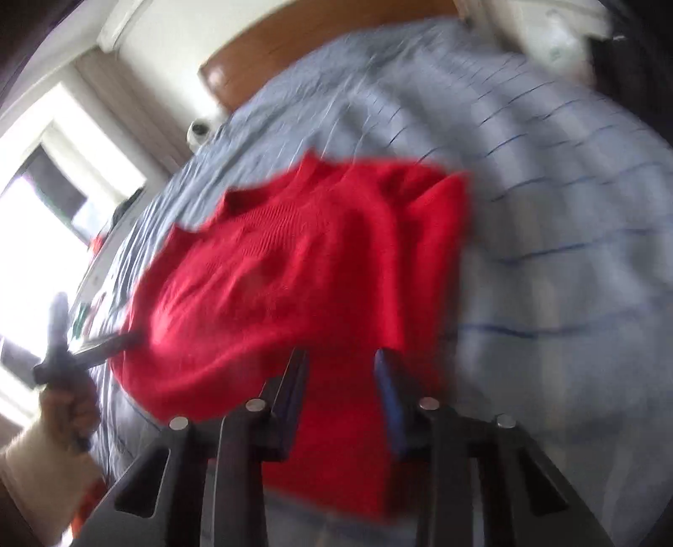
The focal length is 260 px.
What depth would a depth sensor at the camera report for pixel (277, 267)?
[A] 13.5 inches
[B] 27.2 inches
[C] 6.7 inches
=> [C] 6.7 inches
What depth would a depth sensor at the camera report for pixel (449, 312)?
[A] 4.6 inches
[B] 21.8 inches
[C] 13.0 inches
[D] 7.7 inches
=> [A] 4.6 inches
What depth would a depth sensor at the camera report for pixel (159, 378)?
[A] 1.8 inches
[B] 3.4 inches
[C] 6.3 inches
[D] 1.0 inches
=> [C] 6.3 inches
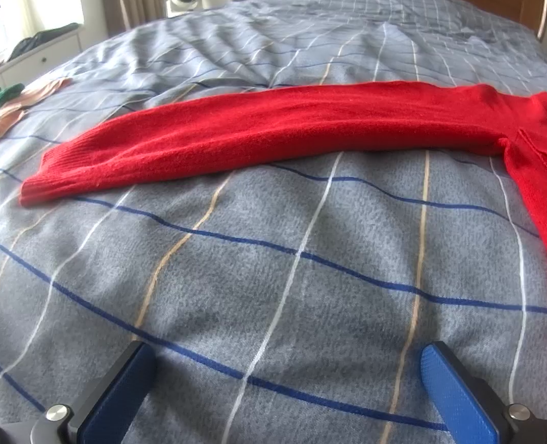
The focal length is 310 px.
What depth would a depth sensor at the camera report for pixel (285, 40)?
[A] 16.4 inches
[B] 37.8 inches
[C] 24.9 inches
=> [A] 16.4 inches
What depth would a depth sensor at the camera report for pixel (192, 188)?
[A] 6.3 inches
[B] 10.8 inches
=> [A] 6.3 inches
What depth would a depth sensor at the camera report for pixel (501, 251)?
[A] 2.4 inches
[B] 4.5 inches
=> [B] 4.5 inches
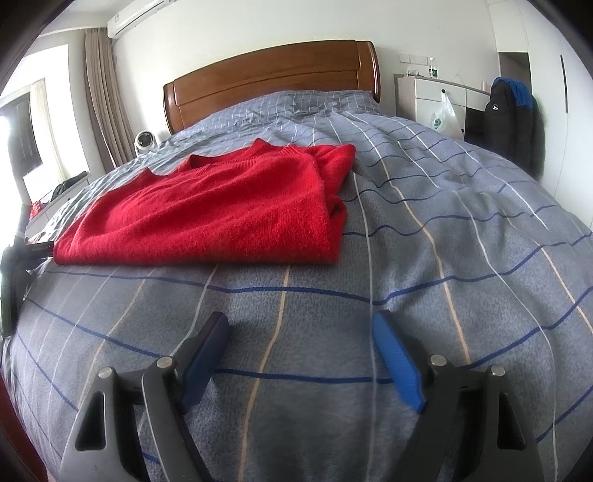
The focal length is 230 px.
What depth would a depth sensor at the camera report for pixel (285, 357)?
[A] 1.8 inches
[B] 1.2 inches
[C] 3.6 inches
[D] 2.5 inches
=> [C] 3.6 inches
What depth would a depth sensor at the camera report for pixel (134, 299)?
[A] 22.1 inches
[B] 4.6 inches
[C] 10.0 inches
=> [B] 4.6 inches
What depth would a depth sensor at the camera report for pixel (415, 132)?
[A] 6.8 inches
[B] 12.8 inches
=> [B] 12.8 inches
